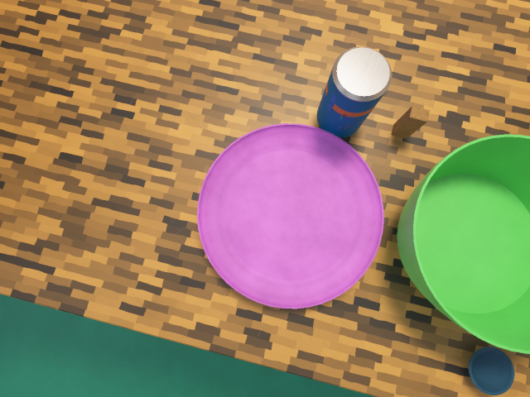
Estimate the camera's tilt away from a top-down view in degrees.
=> 10°
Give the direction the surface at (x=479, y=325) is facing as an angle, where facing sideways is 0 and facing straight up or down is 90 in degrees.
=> 14°
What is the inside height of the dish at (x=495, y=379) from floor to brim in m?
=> 0.012 meters
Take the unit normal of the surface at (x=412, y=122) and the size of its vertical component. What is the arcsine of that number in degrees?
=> 1°
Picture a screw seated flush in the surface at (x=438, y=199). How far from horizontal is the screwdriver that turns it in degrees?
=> 90°
